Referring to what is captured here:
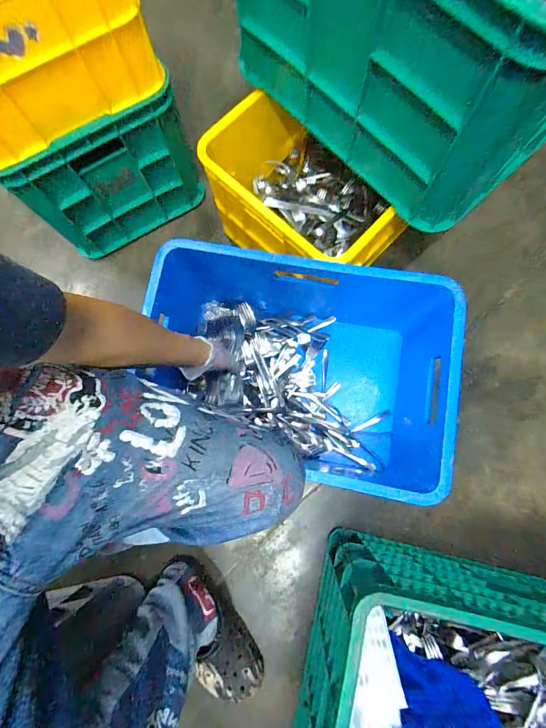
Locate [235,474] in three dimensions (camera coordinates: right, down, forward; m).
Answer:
(-0.041, 0.119, 0.369)

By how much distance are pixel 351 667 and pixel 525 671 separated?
39.8 centimetres

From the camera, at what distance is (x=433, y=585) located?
0.50m

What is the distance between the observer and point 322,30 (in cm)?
46.6

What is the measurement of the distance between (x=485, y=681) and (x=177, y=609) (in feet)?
1.76

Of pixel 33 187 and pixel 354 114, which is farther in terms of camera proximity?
pixel 33 187

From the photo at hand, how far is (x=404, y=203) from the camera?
0.56 metres

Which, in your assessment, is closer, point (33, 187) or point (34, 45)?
point (34, 45)

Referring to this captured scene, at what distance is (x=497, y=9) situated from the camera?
28.7cm

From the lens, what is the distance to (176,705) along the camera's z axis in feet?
1.54

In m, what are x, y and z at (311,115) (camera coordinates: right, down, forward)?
(0.064, -0.415, 0.568)

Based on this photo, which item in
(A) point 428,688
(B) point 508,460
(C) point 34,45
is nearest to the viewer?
(C) point 34,45

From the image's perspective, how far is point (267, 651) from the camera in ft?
2.34

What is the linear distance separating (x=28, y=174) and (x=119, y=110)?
19.2cm

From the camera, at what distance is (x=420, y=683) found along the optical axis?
0.60 metres

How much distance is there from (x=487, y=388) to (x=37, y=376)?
34.15 inches

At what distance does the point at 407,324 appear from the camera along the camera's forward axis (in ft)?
2.44

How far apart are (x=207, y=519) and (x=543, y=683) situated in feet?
2.16

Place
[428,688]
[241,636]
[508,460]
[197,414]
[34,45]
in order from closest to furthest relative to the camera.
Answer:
[197,414], [34,45], [428,688], [241,636], [508,460]

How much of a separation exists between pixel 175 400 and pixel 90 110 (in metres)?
0.52

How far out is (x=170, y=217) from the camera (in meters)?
0.86

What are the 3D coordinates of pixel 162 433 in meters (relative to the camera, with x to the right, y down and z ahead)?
(-0.118, 0.074, 0.363)

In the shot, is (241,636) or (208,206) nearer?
(241,636)
